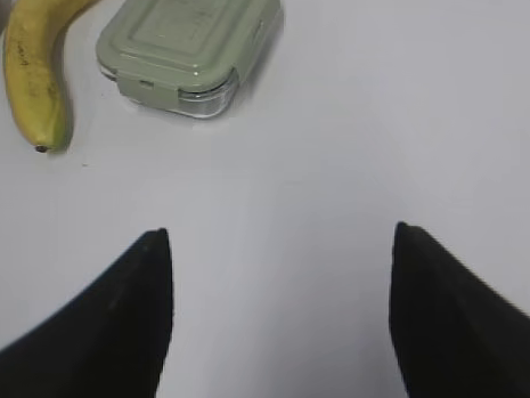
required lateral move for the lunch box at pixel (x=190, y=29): Left
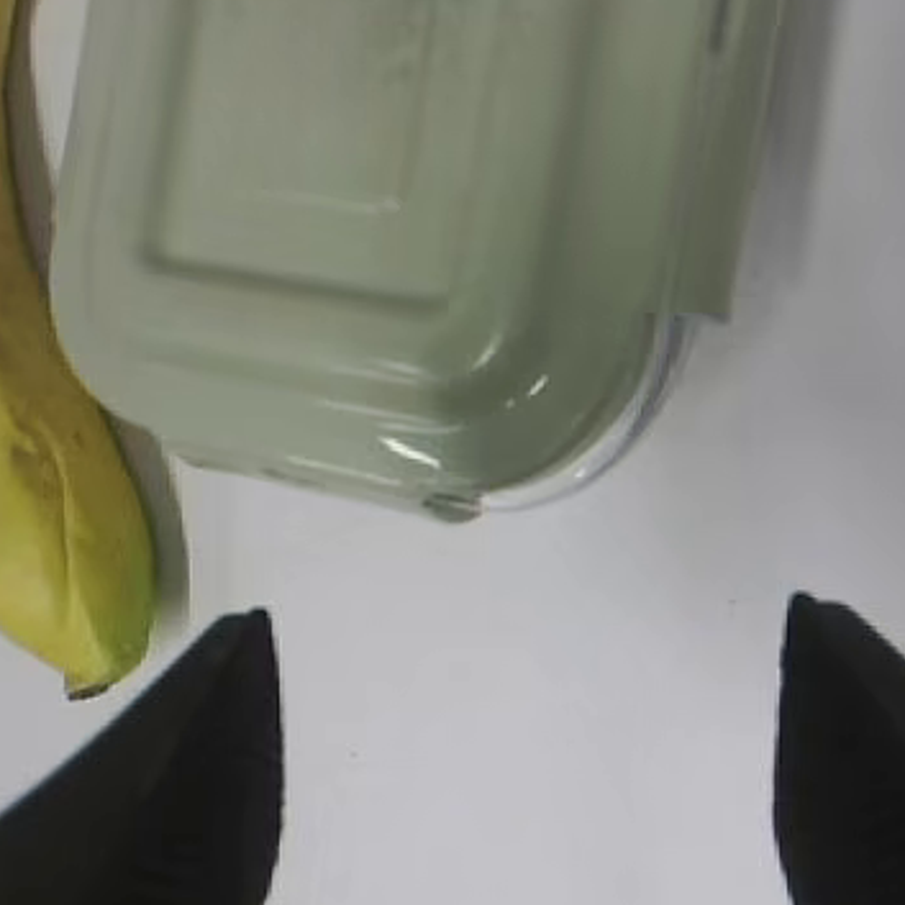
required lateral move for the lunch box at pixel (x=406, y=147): Left
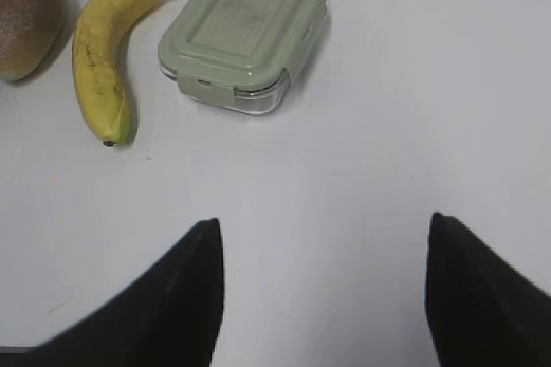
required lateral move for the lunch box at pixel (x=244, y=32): Left
